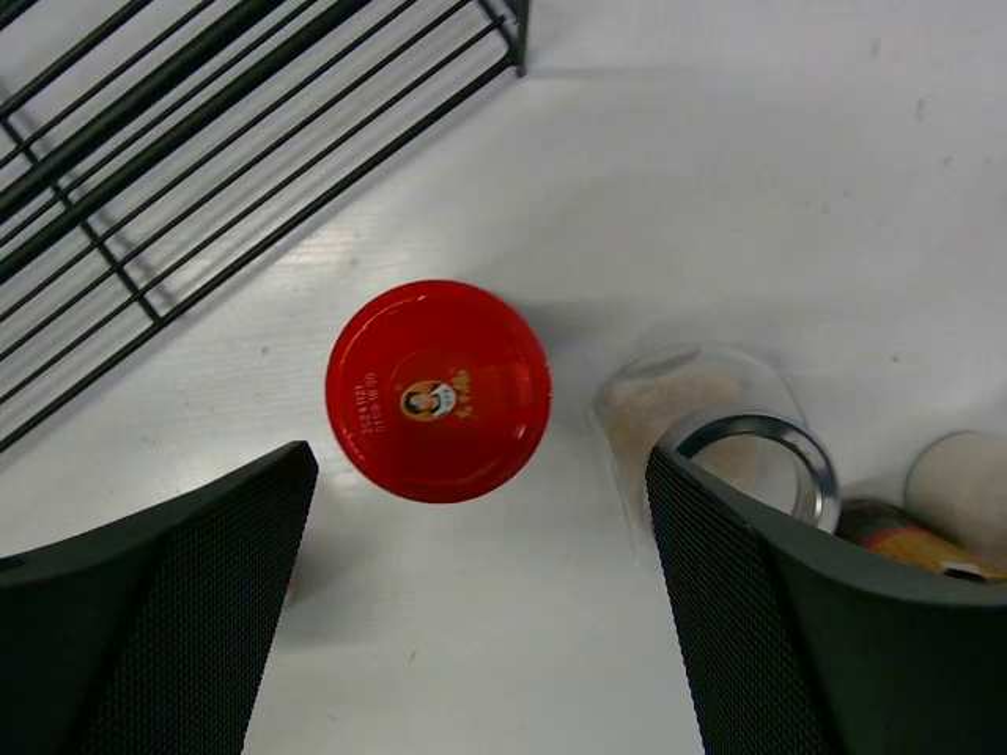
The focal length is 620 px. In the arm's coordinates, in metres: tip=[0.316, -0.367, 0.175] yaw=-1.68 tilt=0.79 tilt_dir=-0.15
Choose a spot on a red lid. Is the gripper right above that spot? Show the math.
Red lid: at (438, 389)
Spot straight below the gripper: (477, 434)
Gap right in the image ≈ -0.011 m
Gap up in the image ≈ 0.013 m
Image right, in the arm's axes = (cos(yaw), sin(yaw)) = (cos(-1.68), sin(-1.68)) = (-0.109, -0.994)
Image up, in the arm's axes = (-sin(yaw), cos(yaw)) = (0.994, -0.109)
Move = gap right × image right + gap up × image up = -0.011 × (-0.109, -0.994) + 0.013 × (0.994, -0.109) = (0.014, 0.010) m
Target = tip + move = (0.316, -0.367) + (0.014, 0.010) = (0.330, -0.357) m
Distance to move = √(0.014² + 0.010²) = 0.017 m
Lined up (within 0.02 m)? 0.017 < 0.02, so yes
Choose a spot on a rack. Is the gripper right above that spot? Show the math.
Rack: at (194, 129)
Spot straight below the gripper: (477, 434)
Gap right in the image ≈ -0.135 m
Gap up in the image ≈ 0.121 m
Image right, in the arm's axes = (cos(yaw), sin(yaw)) = (cos(-1.68), sin(-1.68)) = (-0.109, -0.994)
Image up, in the arm's axes = (-sin(yaw), cos(yaw)) = (0.994, -0.109)
Move = gap right × image right + gap up × image up = -0.135 × (-0.109, -0.994) + 0.121 × (0.994, -0.109) = (0.135, 0.121) m
Target = tip + move = (0.316, -0.367) + (0.135, 0.121) = (0.451, -0.246) m
Distance to move = √(0.135² + 0.121²) = 0.181 m
Lined up (within 0.02 m)? 0.181 ≥ 0.02, so no
